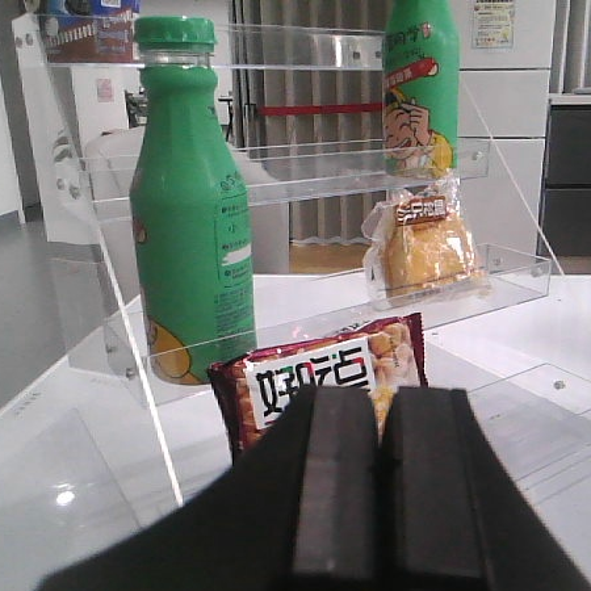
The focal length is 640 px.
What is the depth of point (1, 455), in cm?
49.7
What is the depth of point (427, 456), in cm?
9.2
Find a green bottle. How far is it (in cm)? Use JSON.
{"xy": [188, 187], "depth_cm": 35.2}
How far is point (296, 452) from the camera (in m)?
0.094
